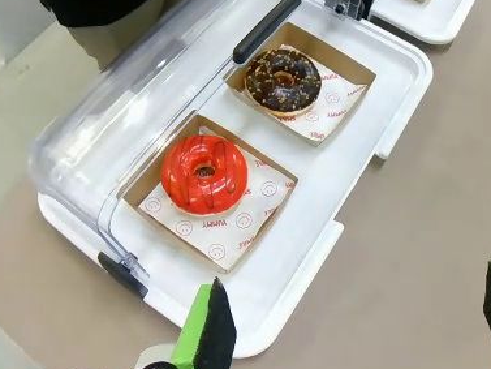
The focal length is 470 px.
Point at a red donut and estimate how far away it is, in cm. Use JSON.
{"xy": [205, 168], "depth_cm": 50.2}
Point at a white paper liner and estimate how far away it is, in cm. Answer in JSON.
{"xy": [340, 94], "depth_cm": 59.3}
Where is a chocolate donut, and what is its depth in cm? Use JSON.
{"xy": [283, 81], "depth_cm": 56.8}
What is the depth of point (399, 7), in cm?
68.8
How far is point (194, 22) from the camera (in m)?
0.42
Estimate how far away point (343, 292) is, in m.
0.48
